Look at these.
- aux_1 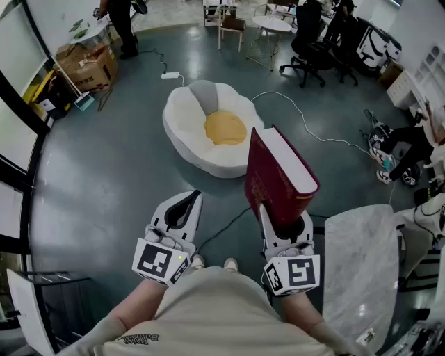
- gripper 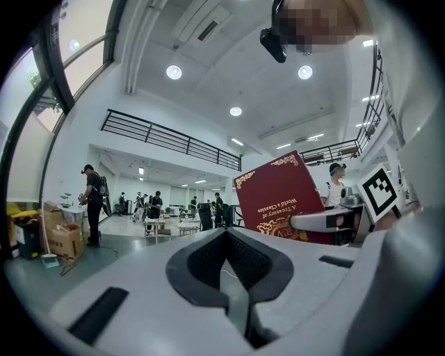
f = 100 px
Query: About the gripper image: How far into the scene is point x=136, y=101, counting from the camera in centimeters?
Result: 276
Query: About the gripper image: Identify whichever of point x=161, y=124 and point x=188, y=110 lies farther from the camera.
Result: point x=188, y=110
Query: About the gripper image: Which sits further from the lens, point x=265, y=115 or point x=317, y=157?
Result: point x=265, y=115
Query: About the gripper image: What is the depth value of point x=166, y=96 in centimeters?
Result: 342
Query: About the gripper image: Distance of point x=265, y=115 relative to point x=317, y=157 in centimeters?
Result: 381
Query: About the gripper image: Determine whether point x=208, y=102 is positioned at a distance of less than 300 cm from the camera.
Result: no
